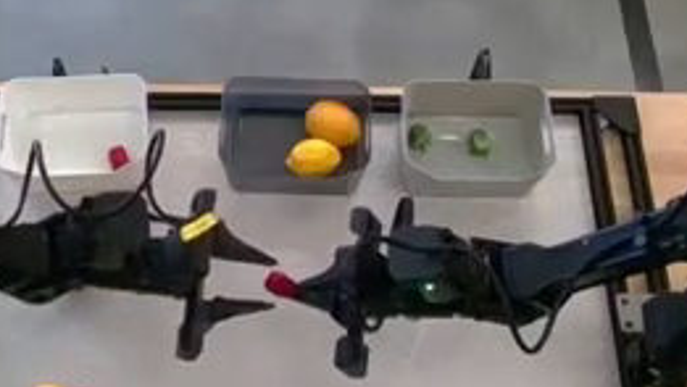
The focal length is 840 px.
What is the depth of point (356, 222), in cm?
91.7
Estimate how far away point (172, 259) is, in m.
0.846
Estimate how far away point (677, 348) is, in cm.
89.3
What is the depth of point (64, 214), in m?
0.856
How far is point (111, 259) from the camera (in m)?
0.819
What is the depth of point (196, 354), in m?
0.855
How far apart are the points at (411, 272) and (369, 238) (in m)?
0.133
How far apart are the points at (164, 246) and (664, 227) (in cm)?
47.2
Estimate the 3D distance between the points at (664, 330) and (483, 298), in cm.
23.0
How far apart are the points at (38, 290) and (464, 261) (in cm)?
41.8
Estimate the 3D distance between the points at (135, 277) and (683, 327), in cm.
57.5
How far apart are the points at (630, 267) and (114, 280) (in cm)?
49.6
